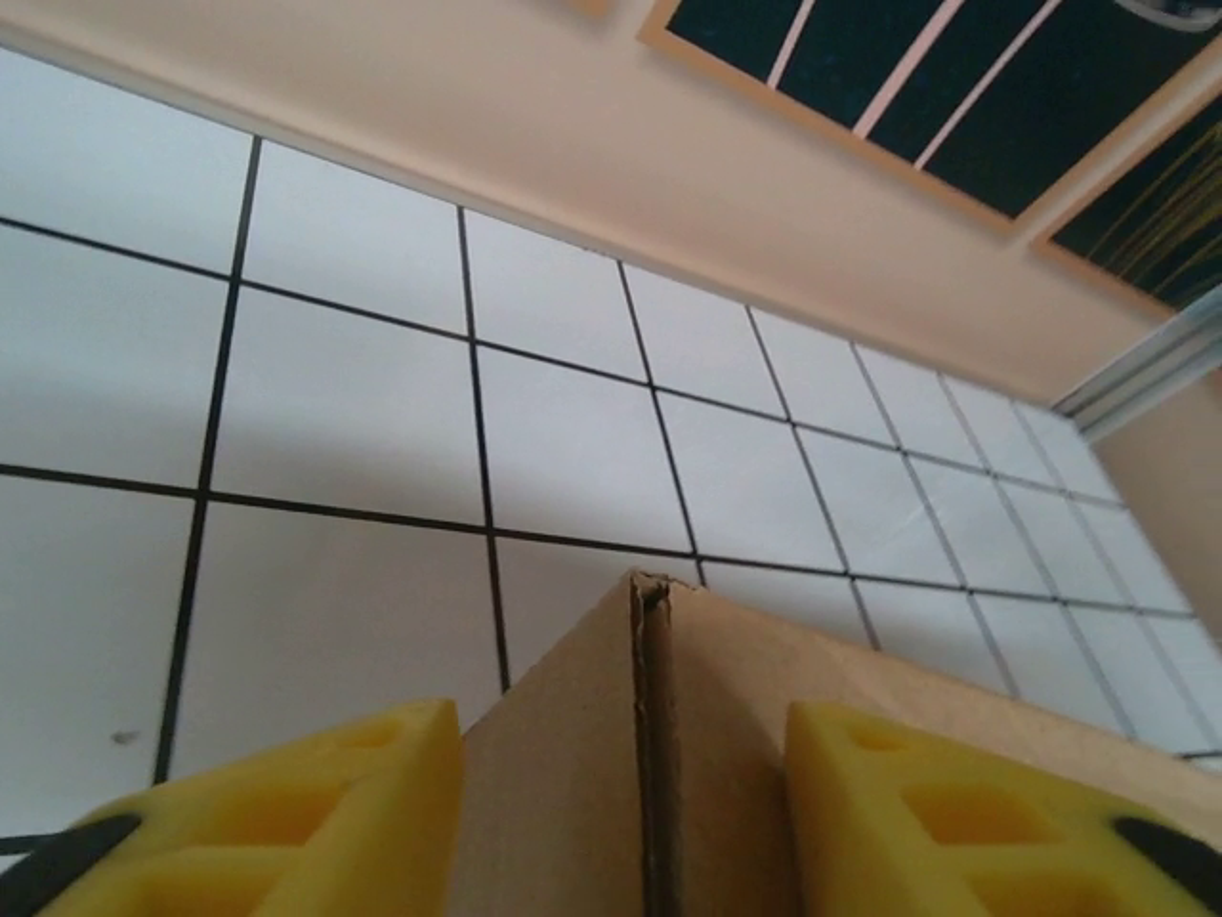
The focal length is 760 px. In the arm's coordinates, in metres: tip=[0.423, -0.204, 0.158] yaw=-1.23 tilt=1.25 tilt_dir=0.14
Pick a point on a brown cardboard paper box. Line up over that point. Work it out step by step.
Brown cardboard paper box: at (652, 778)
Going straight down, the gripper lands at: (618, 738)
Error right in the picture: about 0.001 m
Error up in the picture: about -0.006 m
Picture right, in the arm's axes = (cos(yaw), sin(yaw)) = (cos(-1.23), sin(-1.23)) = (0.334, -0.942)
Picture up, in the arm's axes = (-sin(yaw), cos(yaw)) = (0.942, 0.334)
Move = error right * picture right + error up * picture up = 0.001 * (0.334, -0.942) + (-0.006) * (0.942, 0.334) = (-0.005, -0.003) m
New position = tip + move = (0.423, -0.204) + (-0.005, -0.003) = (0.418, -0.207) m
Distance to move = sqrt((-0.005)^2 + (-0.003)^2) = 0.006 m
Lined up before moving (within 0.02 m)? 0.006 < 0.02, so yes
